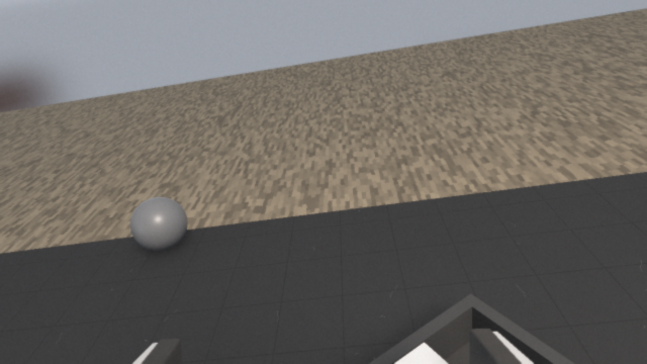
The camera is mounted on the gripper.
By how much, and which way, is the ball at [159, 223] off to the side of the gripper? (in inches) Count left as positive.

5.2

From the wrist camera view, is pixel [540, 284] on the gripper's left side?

No

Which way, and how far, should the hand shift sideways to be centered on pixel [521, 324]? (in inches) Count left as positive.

-4.4

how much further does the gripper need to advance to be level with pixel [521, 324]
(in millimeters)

83

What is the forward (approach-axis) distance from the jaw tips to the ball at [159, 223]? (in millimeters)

189

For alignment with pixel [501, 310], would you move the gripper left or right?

right

